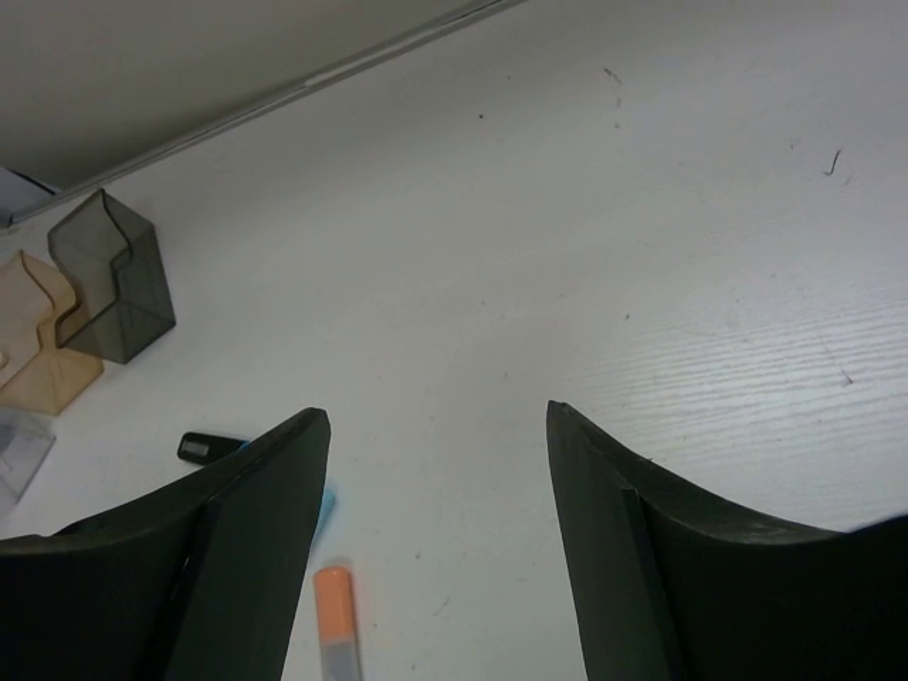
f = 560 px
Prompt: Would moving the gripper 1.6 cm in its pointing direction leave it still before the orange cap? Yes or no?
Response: Yes

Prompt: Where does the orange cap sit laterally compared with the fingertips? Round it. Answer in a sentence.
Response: The off-center distance of the orange cap from the gripper centerline is 7 cm left.

